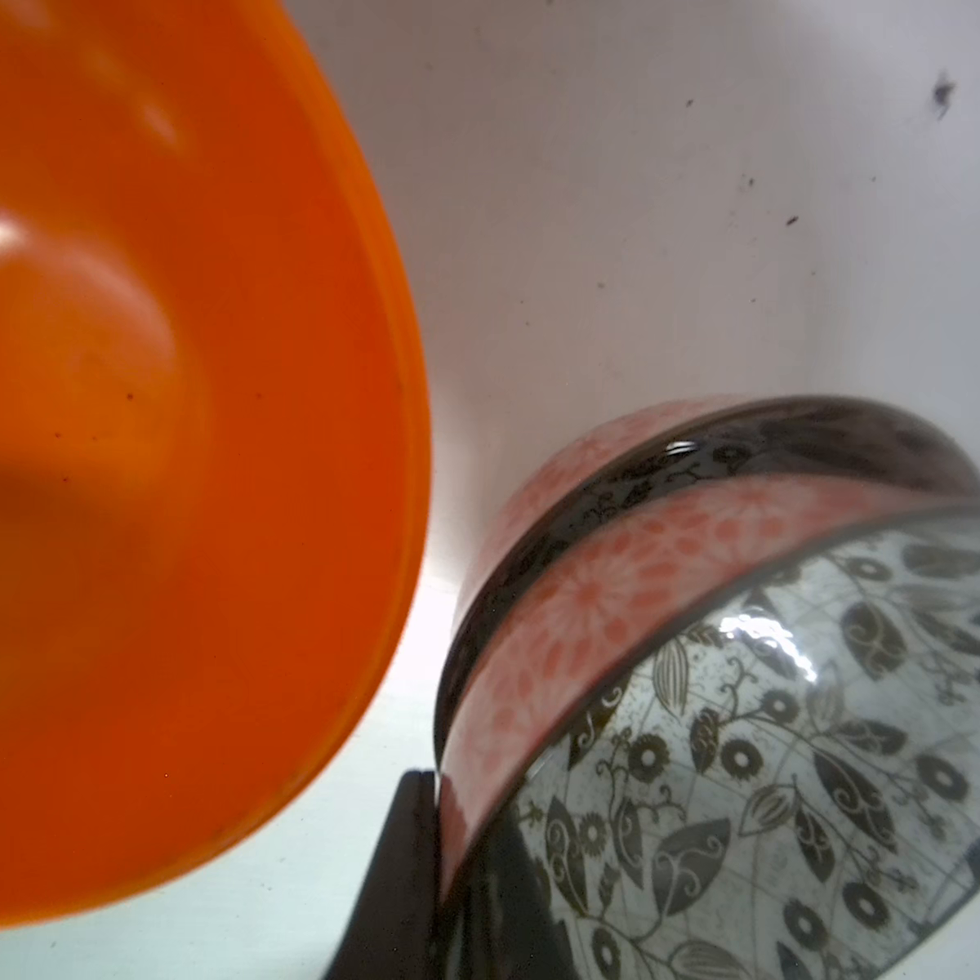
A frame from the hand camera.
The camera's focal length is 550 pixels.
Please check if the fingers are aligned to the orange bowl @ (20, 425) within 5 cm. -> nope
How far must you still advance to be level with the orange bowl @ (20, 425)? -> 3 cm
